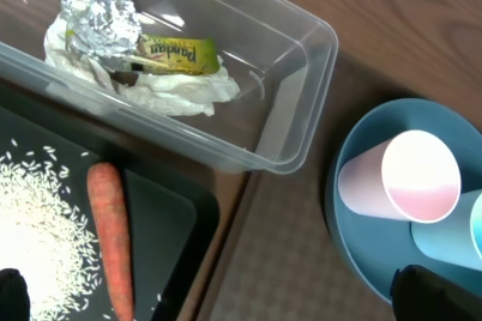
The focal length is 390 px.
For alignment with the small orange carrot at pixel [104, 186], would you move the gripper left or right? Tell me briefly. Left for the small orange carrot at pixel [104, 186].
Question for the scene: gripper goes 10 cm ahead in its facing direction — is the small orange carrot at pixel [104, 186] still beyond it? (yes/no) yes
Along the gripper's pointing direction, would the big round blue plate at pixel [379, 250] lie beyond a 50 cm advance? (yes/no) no
Relative to the gripper, is the big round blue plate at pixel [379, 250] on the left? (yes/no) no
